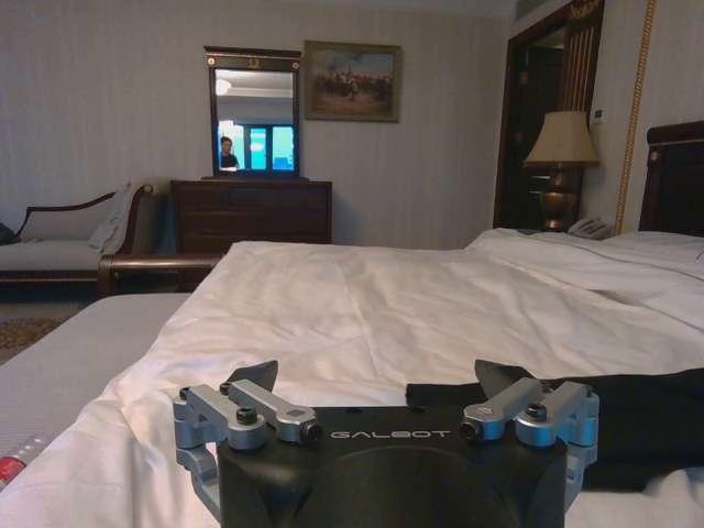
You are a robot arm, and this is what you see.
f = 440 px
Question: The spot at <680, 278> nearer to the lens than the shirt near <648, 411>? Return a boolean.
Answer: false

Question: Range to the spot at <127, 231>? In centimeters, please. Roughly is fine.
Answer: 285 cm

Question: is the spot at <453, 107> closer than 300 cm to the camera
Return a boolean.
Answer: false

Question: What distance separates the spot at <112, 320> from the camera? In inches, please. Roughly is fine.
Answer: 55 in

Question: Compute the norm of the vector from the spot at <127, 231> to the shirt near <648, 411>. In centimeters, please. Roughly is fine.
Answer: 300 cm

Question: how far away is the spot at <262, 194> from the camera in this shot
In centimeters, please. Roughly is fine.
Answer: 318 cm

